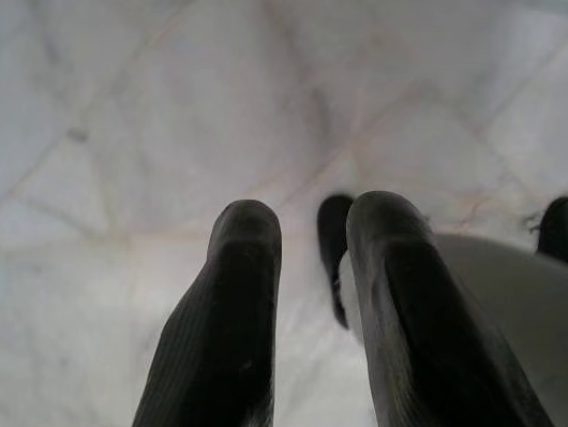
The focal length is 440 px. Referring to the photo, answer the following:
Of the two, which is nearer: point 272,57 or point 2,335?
point 272,57

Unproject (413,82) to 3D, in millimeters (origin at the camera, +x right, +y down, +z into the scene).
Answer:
(187, -190, 623)

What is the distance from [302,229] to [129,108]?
31.8 centimetres

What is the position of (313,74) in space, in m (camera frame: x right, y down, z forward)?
(0.043, -0.203, 0.629)

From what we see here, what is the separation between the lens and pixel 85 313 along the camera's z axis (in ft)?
2.30

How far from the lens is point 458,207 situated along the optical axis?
64.1 cm

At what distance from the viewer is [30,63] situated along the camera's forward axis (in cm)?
65.8

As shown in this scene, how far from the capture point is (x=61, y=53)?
2.138 ft

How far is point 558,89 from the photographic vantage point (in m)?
0.62

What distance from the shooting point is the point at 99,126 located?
65.9cm

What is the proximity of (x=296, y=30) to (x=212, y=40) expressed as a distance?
12.4cm

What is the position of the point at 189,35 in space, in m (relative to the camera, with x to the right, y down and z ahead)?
(-0.140, -0.262, 0.634)

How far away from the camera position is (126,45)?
641 millimetres

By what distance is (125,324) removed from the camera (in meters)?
0.70

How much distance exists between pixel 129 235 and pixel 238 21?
1.189 ft

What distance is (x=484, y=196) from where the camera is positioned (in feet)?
2.09

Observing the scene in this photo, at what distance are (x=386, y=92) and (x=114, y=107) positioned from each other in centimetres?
40.7

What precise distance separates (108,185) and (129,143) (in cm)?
7.2

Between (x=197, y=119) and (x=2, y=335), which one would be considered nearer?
(x=197, y=119)

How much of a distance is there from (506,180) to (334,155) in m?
0.25
